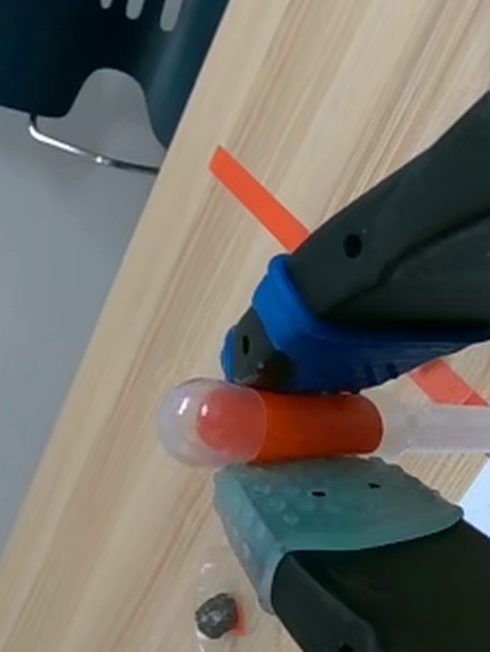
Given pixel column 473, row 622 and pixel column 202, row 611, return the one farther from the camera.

Pixel column 202, row 611.

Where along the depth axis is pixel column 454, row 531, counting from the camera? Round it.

0.10 m.

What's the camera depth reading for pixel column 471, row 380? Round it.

0.43 m.

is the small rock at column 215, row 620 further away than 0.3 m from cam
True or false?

True.

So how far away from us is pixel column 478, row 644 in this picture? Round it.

0.08 m.

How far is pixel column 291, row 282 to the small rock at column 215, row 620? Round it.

0.48 m.

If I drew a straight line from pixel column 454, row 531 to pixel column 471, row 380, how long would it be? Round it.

0.33 m.

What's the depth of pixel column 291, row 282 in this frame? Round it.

0.10 m.

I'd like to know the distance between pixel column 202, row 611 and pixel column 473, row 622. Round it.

0.49 m.

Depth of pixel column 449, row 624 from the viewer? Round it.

0.08 m.

